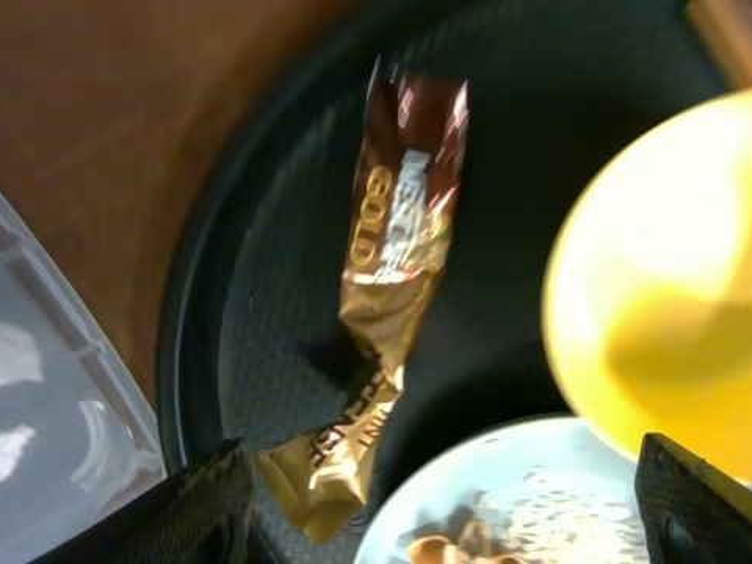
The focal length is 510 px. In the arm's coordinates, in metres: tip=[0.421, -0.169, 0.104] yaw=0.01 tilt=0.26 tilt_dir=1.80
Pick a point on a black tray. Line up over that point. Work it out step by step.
Black tray: at (585, 69)
Where the gripper would land: (463, 313)
Offset right in the picture ≈ 0.042 m
Offset up in the picture ≈ 0.091 m
Picture right, in the arm's axes = (cos(yaw), sin(yaw)) = (cos(0.01), sin(0.01)) = (1.000, 0.010)
Picture up, in the arm's axes = (-sin(yaw), cos(yaw)) = (-0.010, 1.000)
Move = offset right * picture right + offset up * picture up = 0.042 * (1.000, 0.010) + 0.091 * (-0.010, 1.000) = (0.041, 0.091) m
Target = tip + move = (0.421, -0.169) + (0.041, 0.091) = (0.462, -0.078) m
Length of the move = sqrt(0.041^2 + 0.091^2) = 0.100 m
Already lined up (within 0.02 m)? 0.100 >= 0.02, so no
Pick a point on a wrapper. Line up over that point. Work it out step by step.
Wrapper: at (317, 469)
Where the gripper would land: (463, 313)
Offset right in the picture ≈ -0.047 m
Offset up in the picture ≈ -0.045 m
Picture right, in the arm's axes = (cos(yaw), sin(yaw)) = (cos(0.01), sin(0.01)) = (1.000, 0.010)
Picture up, in the arm's axes = (-sin(yaw), cos(yaw)) = (-0.010, 1.000)
Move = offset right * picture right + offset up * picture up = -0.047 * (1.000, 0.010) + (-0.045) * (-0.010, 1.000) = (-0.047, -0.045) m
Target = tip + move = (0.421, -0.169) + (-0.047, -0.045) = (0.374, -0.214) m
Length of the move = sqrt((-0.047)^2 + (-0.045)^2) = 0.065 m
Already lined up (within 0.02 m)? 0.065 >= 0.02, so no
